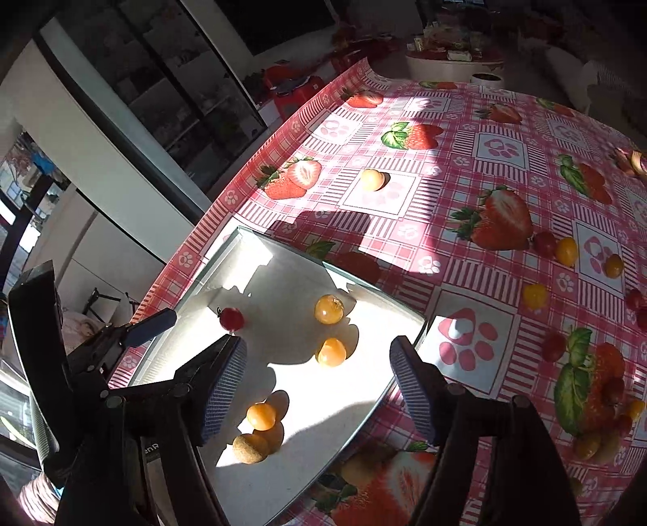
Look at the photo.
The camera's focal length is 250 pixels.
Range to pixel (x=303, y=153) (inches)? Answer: about 12.9 inches
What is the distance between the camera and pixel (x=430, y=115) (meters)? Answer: about 0.295 meters
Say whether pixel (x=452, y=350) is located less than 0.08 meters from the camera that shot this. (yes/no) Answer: no
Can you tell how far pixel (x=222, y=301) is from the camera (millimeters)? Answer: about 249 millimeters
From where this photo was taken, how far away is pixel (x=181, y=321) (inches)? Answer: about 9.2 inches
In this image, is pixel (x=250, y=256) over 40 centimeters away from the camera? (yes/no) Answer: no
